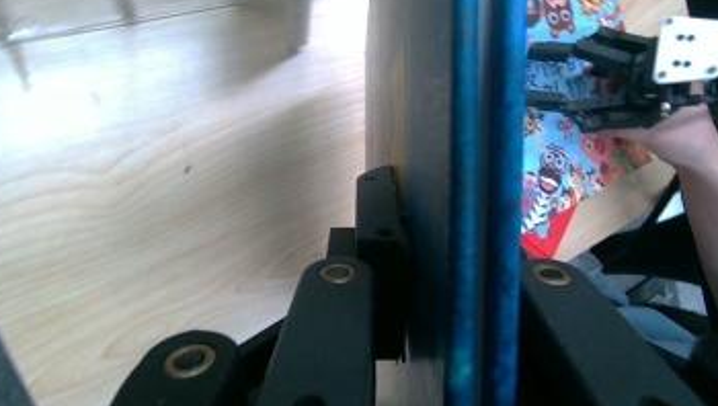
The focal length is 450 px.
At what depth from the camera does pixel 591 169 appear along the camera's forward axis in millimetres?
477

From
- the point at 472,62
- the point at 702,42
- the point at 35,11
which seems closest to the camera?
the point at 472,62

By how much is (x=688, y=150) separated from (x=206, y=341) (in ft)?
1.539

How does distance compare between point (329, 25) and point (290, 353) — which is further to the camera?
point (329, 25)

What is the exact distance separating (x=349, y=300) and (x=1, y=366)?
103.9 cm

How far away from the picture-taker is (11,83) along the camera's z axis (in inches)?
11.48

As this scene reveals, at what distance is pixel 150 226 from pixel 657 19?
62.8 cm

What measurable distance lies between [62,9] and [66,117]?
7.3cm

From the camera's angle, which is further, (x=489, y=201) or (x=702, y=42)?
(x=702, y=42)

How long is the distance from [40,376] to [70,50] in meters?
0.220

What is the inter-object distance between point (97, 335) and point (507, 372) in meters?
0.331

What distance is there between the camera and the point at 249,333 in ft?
1.163

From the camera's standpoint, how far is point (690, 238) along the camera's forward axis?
53.1 cm

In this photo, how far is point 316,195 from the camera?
0.374 metres

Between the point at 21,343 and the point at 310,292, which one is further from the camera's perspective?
the point at 21,343

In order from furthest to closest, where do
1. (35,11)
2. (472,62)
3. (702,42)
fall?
(702,42), (35,11), (472,62)

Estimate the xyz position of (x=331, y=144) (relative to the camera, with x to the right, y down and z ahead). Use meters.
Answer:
(-0.023, -0.050, 0.378)

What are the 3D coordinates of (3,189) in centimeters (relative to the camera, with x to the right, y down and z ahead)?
(-22.9, -0.9, 29.1)

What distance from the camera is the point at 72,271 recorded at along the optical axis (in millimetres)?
307

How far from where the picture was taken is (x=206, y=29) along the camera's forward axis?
33.7 cm

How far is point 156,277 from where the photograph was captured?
0.327m

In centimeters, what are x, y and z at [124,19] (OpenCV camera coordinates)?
(-16.6, -13.0, 31.6)

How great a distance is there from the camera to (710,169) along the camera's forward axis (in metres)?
0.401
